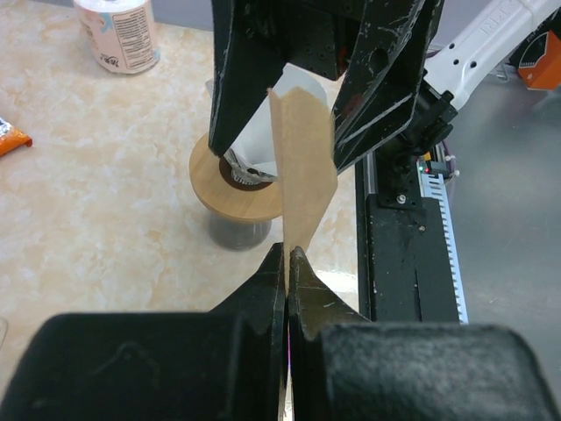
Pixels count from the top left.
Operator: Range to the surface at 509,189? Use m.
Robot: 0.57
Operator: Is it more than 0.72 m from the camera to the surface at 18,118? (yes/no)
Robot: no
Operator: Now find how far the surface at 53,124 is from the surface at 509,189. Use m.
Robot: 0.73
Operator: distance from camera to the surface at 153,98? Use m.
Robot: 0.56
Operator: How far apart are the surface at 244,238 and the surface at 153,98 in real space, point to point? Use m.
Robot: 0.29
